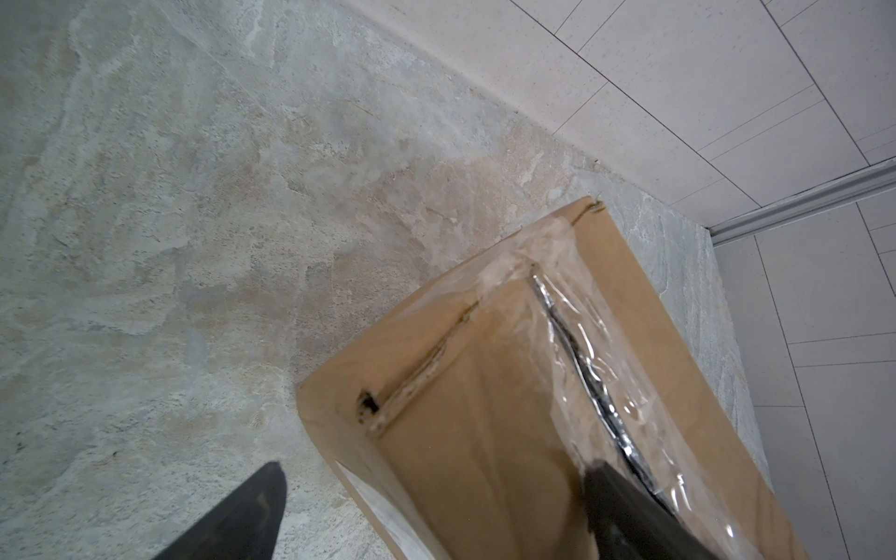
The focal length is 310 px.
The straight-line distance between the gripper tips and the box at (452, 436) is 1.2 in.
